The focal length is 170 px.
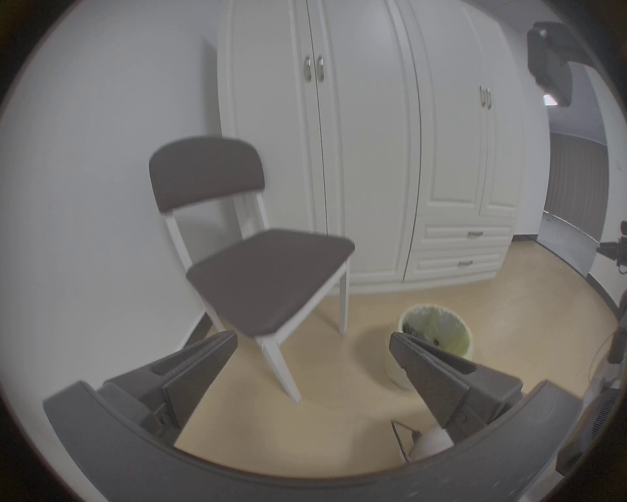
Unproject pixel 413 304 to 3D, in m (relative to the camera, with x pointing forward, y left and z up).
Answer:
(0.782, -0.526, -0.275)

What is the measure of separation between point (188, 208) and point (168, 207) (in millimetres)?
378

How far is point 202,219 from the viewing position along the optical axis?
2.517 ft

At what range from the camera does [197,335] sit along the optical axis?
24.66 inches

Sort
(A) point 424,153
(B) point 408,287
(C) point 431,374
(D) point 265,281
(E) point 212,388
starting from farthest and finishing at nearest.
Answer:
(B) point 408,287 → (A) point 424,153 → (E) point 212,388 → (D) point 265,281 → (C) point 431,374

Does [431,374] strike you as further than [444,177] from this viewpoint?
No

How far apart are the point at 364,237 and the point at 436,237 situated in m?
0.368

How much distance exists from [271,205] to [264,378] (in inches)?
26.97

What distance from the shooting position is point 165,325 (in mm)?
481

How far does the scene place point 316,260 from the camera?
1.327 ft

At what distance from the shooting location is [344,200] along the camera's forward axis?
0.665 m

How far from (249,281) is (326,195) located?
46.7 centimetres

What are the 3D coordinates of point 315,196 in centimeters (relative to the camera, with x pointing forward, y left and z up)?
(66.5, -1.0, 22.2)

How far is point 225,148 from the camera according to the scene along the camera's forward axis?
1.521 feet

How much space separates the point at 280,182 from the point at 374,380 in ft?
2.703

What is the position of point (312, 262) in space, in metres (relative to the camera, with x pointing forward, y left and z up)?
(0.396, 0.002, -0.026)

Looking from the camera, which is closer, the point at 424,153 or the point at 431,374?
the point at 431,374

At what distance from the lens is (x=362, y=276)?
0.840 metres

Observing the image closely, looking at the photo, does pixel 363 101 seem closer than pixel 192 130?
Yes

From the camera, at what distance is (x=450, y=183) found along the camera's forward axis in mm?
589

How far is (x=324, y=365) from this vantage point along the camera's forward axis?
1.846 feet

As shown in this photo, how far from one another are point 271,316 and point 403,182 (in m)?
0.681

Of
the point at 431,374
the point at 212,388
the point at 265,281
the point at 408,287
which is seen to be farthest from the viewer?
the point at 408,287
